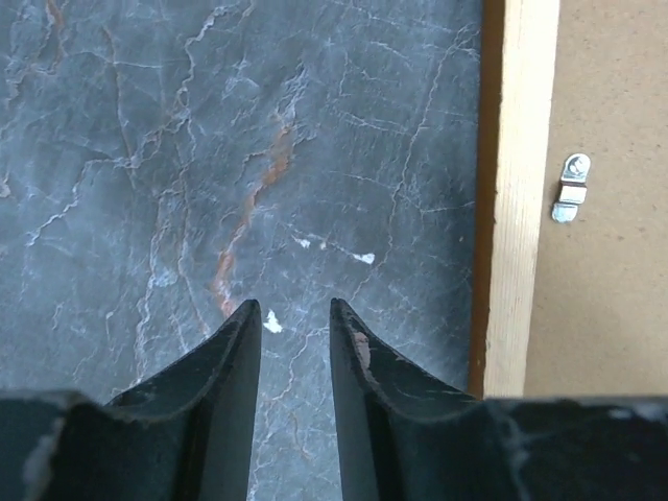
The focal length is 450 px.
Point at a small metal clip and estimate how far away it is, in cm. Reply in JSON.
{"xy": [576, 167], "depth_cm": 15.6}
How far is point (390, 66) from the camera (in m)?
0.147
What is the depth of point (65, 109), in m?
0.160
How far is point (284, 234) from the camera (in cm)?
17.3
